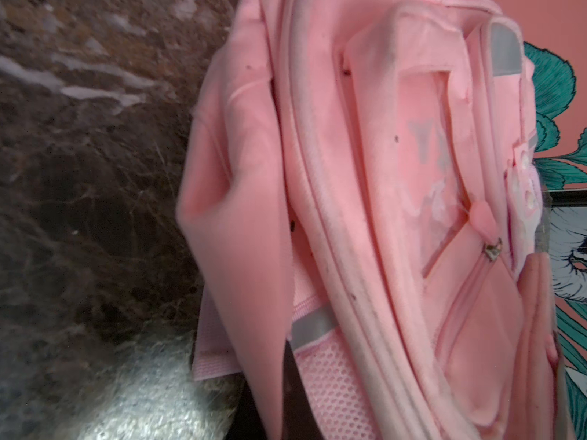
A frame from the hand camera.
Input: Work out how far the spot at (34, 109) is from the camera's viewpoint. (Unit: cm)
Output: It's about 7.5 centimeters away.
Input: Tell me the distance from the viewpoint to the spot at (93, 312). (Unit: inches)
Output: Close to 3.4 inches.
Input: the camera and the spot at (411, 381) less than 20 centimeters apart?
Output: Yes.
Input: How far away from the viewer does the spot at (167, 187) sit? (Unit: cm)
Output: The spot at (167, 187) sits about 10.3 centimeters away.
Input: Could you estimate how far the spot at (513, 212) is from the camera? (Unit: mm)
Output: 179 millimeters.
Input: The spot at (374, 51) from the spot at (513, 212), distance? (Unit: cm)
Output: The distance is about 15.7 centimeters.
